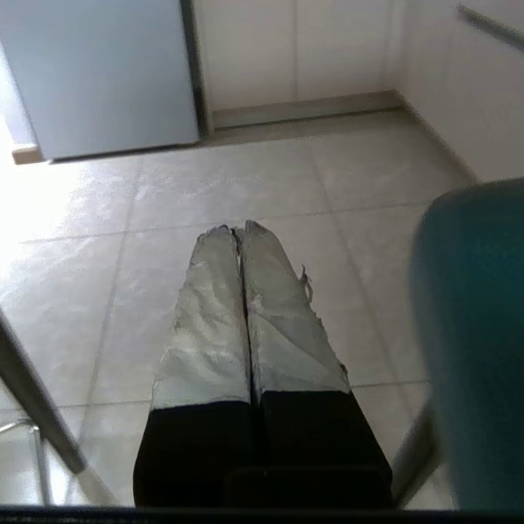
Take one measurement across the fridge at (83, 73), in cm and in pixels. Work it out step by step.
Actual size ≈ 66.2 cm
Edges: (15, 82), (197, 59)
Size in the image = √((197 - 15)² + (82 - 59)²) = 183 px
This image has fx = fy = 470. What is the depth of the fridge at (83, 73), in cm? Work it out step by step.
Distance = focal length × actual size / size in the image = 470 × 66.2 / 183 = 170.0 cm
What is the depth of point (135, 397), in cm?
96.9
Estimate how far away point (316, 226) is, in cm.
135.3
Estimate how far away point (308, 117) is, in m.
1.820
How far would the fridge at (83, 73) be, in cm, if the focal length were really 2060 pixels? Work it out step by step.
Distance = focal length × actual size / size in the image = 2060 × 66.2 / 183 = 745.2 cm
